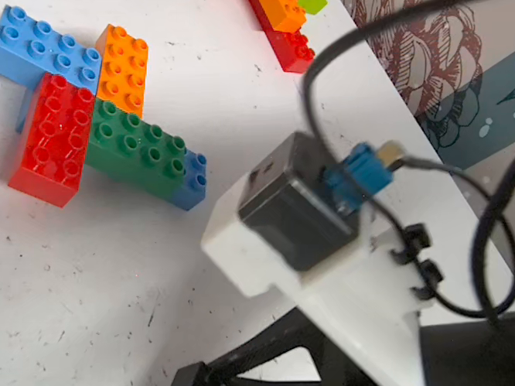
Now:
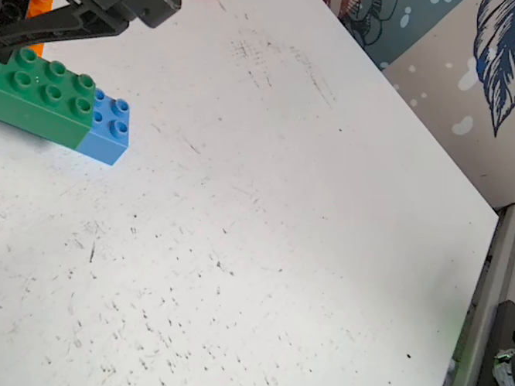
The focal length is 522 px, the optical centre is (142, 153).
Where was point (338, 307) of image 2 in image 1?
out of view
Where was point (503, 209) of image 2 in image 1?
out of view
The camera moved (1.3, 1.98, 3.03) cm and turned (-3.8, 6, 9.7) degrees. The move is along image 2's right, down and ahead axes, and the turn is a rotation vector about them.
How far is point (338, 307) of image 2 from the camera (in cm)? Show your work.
Match in image 1: out of view, so can't triangulate
Estimated depth ≈ 35.7 cm
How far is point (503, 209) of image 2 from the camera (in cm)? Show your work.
Match in image 1: out of view, so can't triangulate
Estimated depth ≈ 65.4 cm
